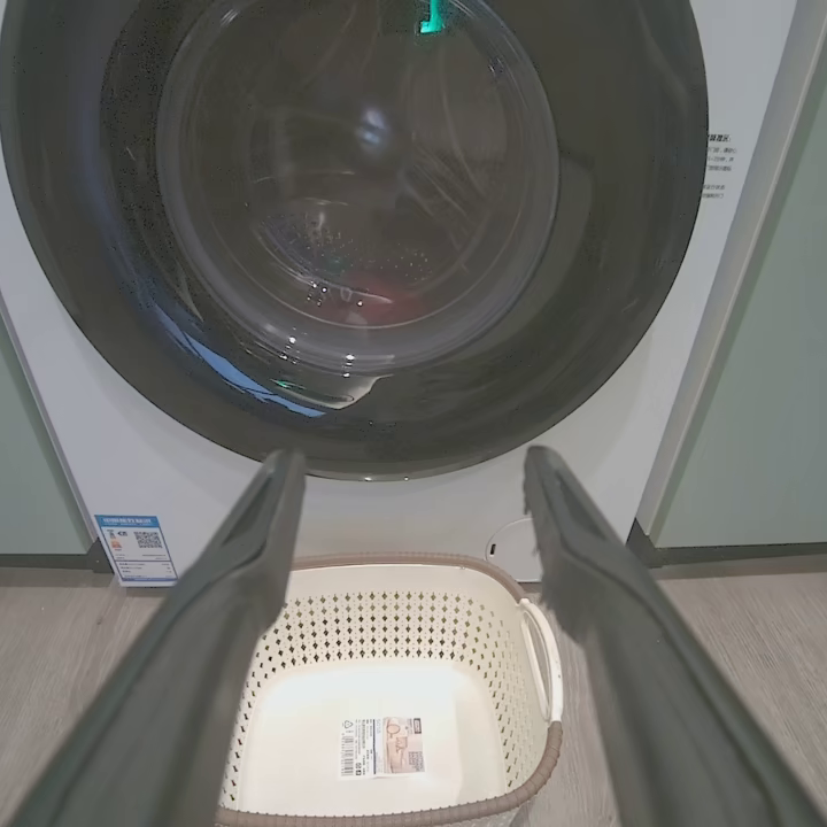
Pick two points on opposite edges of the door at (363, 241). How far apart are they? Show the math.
Actual size: about 47.8 cm
Edge pixels: (30, 241), (688, 241)
Apparent size = 688 - 30 = 658 px
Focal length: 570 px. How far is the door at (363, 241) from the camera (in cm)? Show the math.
Distance from the camera = focal length * actual size / apparent size = 570 * 47.8 / 658 = 41.4 cm
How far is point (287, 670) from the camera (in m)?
0.598
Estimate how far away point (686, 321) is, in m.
0.497
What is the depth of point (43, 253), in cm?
40.6
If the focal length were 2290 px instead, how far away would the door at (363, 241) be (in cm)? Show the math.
Distance from the camera = focal length * actual size / apparent size = 2290 * 47.8 / 658 = 166.4 cm
